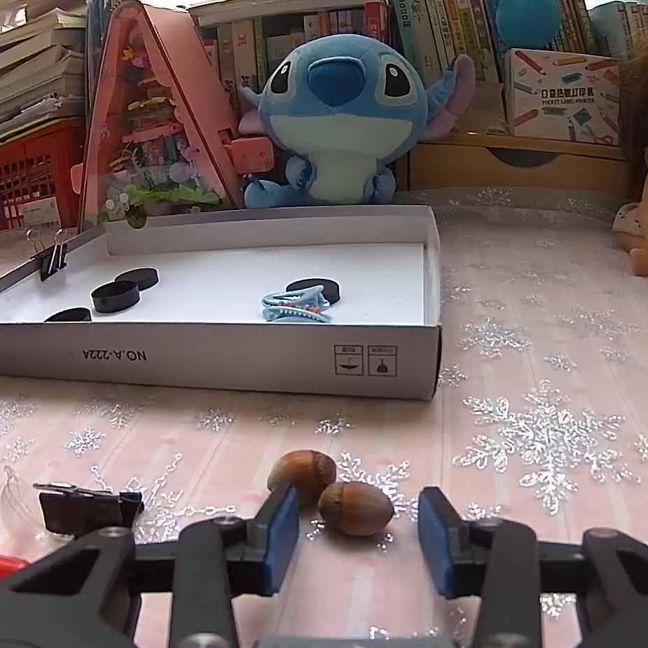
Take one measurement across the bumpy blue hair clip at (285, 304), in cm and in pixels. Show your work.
Real size ≈ 3.9 cm
Edge pixels: (262, 304), (329, 304)
Size in pixels = 329 − 262 = 67 px
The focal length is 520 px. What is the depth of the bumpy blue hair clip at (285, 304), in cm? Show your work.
Depth = focal length × real size ÷ size in pixels = 520 × 3.9 ÷ 67 = 30.3 cm
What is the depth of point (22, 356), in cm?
24.2
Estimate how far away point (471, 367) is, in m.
0.252
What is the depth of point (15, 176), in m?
0.528
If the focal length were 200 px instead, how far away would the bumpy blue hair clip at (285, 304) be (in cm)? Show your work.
Depth = focal length × real size ÷ size in pixels = 200 × 3.9 ÷ 67 = 11.6 cm
